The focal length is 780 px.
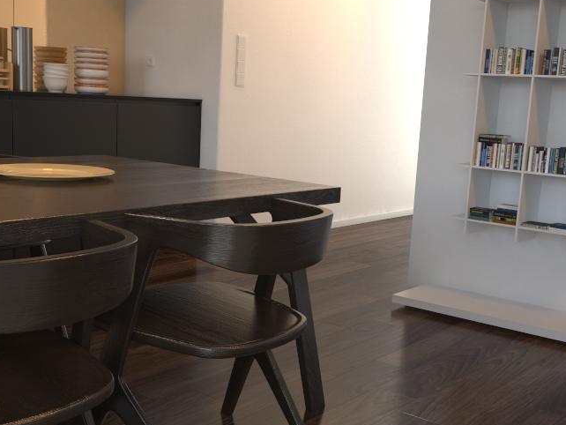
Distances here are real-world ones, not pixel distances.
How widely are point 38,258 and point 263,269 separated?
1.85 feet

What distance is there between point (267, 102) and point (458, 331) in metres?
2.26

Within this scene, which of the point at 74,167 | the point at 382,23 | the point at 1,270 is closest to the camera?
the point at 1,270

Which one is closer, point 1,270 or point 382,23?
point 1,270

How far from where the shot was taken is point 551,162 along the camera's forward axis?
323 centimetres

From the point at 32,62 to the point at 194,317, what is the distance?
9.84ft

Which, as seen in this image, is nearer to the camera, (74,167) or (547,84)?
(74,167)

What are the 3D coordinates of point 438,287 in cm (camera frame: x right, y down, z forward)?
(76, 36, 379)

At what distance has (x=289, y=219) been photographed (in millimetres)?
2008

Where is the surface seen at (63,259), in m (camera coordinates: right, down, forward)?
(-0.34, 0.07, 1.22)

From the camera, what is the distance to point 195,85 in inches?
187

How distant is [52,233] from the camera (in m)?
1.54

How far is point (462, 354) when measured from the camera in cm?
295

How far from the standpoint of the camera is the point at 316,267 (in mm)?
4360

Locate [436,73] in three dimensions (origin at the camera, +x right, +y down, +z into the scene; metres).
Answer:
(0.74, -0.66, 3.74)

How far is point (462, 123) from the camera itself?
3682 millimetres

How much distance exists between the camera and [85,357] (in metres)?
1.56

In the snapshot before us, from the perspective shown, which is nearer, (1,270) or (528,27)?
(1,270)

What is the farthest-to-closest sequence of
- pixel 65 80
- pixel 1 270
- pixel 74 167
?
pixel 65 80, pixel 74 167, pixel 1 270

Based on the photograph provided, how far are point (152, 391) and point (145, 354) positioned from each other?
0.35 m

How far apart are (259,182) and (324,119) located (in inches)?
128

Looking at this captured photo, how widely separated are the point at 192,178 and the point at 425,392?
1.03 metres

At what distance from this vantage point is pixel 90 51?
4569 millimetres
